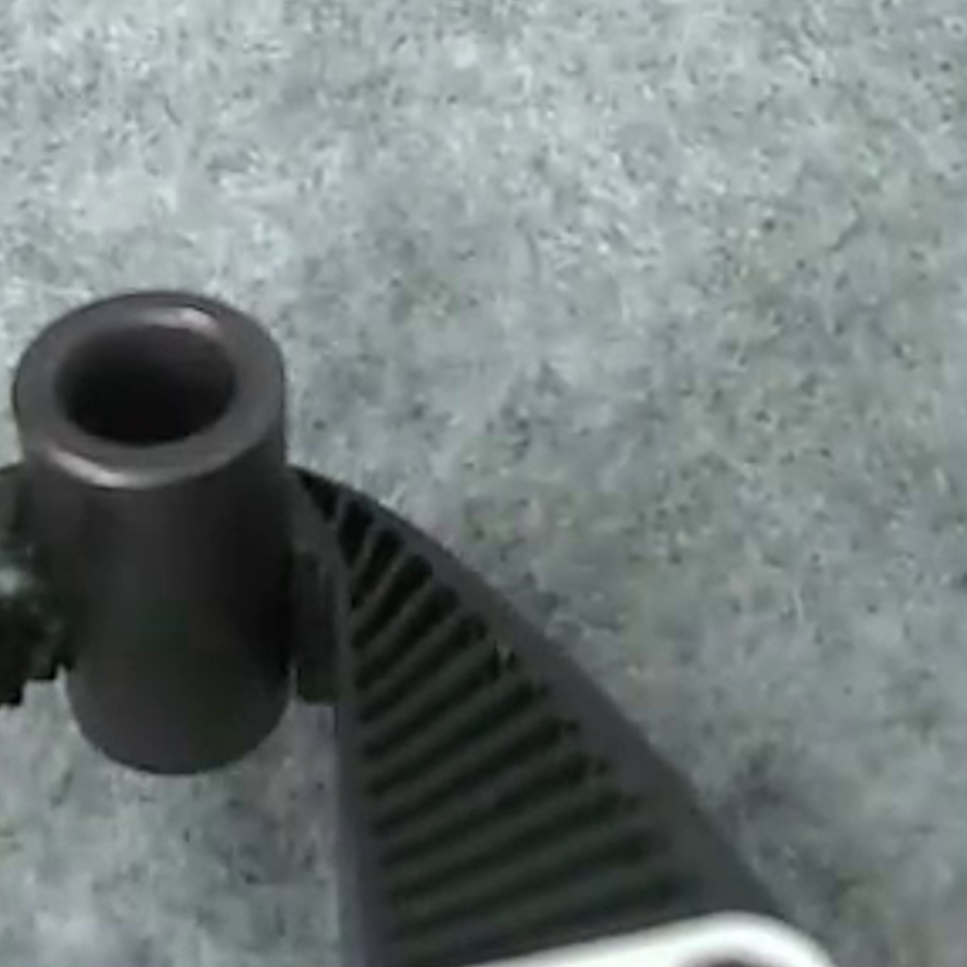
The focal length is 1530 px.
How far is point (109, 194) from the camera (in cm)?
15.2
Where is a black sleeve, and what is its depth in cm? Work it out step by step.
Pixel: (157, 515)
Edge pixels: (29, 537), (292, 528)
Apparent span = √((292 - 29)² + (537 - 528)²) = 263 px
Physical span ≈ 1.9 cm
Depth = focal length · physical span / apparent span = 1530 · 1.9 / 263 = 11.1 cm
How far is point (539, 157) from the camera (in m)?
0.153
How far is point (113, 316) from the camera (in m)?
0.112
